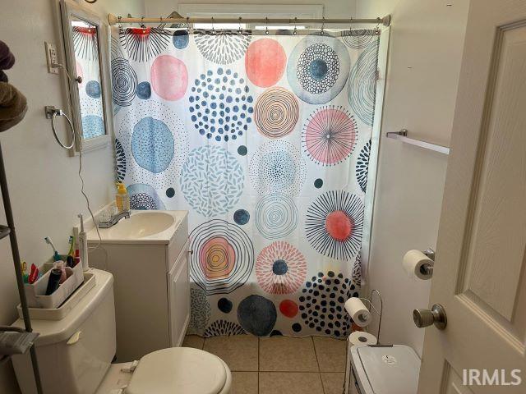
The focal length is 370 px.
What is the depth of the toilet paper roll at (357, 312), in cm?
169.2
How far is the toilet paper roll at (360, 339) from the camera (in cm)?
176.4
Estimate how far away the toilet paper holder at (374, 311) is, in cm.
222.9
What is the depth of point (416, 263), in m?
1.278
